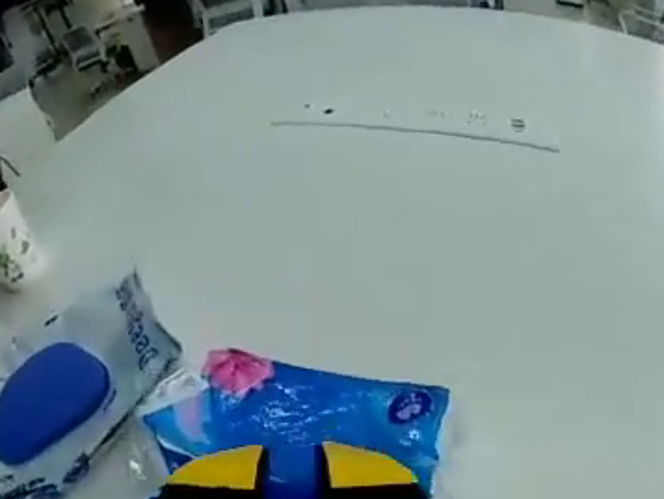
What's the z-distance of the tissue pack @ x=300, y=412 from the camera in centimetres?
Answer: 17.0
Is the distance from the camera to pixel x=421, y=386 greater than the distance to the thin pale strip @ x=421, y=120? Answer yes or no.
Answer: No
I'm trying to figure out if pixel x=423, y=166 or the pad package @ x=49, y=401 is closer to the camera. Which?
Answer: pad package @ x=49, y=401
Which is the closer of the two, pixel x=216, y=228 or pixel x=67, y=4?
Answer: pixel x=216, y=228
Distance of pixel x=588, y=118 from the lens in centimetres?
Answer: 34.4
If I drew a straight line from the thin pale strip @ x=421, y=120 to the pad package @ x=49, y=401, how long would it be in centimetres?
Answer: 39.2
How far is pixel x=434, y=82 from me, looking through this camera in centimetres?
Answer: 43.2
